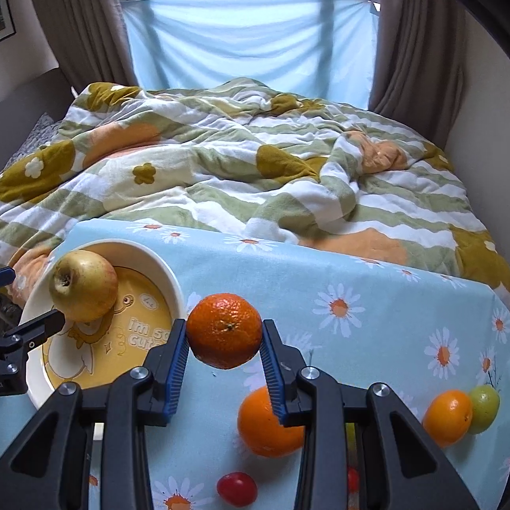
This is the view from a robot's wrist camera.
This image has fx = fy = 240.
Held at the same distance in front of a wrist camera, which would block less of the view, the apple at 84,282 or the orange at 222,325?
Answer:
the orange
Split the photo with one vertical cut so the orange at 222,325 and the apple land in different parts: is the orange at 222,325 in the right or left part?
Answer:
right
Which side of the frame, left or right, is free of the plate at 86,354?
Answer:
right
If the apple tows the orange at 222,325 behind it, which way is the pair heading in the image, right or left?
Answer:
left
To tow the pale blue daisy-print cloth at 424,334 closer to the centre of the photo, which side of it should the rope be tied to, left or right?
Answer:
left
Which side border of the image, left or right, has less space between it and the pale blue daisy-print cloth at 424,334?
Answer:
right
